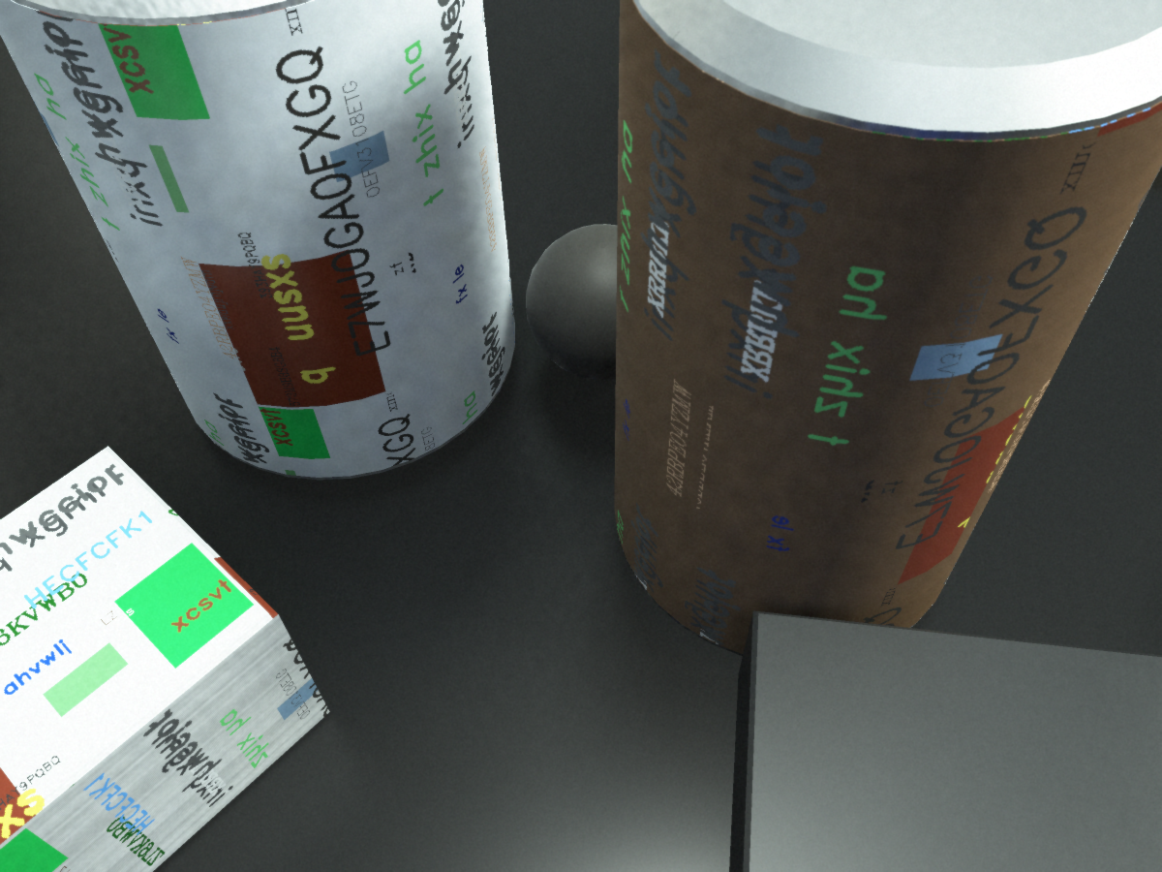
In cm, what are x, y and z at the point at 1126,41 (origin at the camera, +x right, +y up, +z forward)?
(5.1, 3.7, 9.9)

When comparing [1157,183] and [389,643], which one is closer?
[389,643]

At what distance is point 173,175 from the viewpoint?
0.505 ft

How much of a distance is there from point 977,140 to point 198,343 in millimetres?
137

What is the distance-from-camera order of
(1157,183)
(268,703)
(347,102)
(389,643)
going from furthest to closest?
(1157,183), (389,643), (268,703), (347,102)

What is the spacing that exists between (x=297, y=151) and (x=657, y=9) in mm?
65

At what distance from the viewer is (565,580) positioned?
204 mm

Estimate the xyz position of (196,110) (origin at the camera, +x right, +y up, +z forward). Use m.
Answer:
(-0.053, 0.044, 0.145)

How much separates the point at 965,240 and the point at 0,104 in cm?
29.0

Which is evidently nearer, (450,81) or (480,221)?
(450,81)

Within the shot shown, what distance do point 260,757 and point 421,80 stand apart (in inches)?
4.45

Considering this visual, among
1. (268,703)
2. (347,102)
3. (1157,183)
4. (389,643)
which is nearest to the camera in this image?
(347,102)

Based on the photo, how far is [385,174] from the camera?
0.535 ft

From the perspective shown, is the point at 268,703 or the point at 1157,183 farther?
the point at 1157,183

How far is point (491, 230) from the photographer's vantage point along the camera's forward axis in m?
0.198

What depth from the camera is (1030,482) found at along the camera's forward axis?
0.216 metres

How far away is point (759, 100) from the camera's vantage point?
0.103 m

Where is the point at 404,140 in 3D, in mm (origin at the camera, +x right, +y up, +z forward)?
(-27, 45, 161)

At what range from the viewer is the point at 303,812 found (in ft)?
0.586

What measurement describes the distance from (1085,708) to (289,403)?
0.143 metres

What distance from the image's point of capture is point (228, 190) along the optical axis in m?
0.155

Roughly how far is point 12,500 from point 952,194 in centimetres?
19.5

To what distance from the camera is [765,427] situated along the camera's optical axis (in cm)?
13.9
